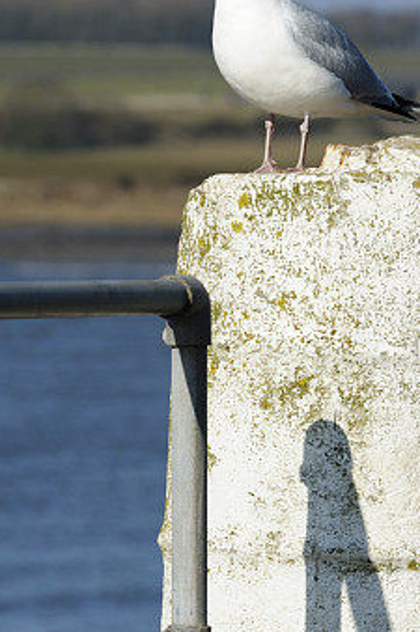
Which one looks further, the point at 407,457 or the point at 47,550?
the point at 47,550

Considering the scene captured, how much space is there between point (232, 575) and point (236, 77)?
5.43 ft

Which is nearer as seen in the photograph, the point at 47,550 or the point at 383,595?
the point at 383,595

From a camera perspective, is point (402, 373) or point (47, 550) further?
point (47, 550)

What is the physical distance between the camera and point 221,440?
9.25m

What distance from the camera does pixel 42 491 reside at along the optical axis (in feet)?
196

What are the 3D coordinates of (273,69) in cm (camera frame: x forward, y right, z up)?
(1039, 14, 54)

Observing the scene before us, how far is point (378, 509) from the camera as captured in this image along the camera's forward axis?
8974 millimetres

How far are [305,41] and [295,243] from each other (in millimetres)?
1396

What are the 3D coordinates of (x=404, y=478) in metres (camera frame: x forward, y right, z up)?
(8.98, 0.37, -0.31)

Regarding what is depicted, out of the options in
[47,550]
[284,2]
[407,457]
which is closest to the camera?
[407,457]

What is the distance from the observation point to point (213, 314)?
9.28m

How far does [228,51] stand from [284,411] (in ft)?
5.39

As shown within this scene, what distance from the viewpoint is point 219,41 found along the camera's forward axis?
418 inches

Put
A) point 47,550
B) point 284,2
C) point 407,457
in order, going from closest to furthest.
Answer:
point 407,457, point 284,2, point 47,550

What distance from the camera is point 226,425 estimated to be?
30.3 feet

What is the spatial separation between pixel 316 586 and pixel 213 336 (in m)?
0.58

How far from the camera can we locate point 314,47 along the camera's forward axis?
10.4 m

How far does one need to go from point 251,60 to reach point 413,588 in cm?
181

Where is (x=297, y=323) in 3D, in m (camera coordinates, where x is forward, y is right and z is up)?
(9.05, 0.17, -0.01)

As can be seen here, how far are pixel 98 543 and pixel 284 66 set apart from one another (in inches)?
1496

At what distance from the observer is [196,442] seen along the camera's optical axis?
815 centimetres

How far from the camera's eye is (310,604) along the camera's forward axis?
9035 mm
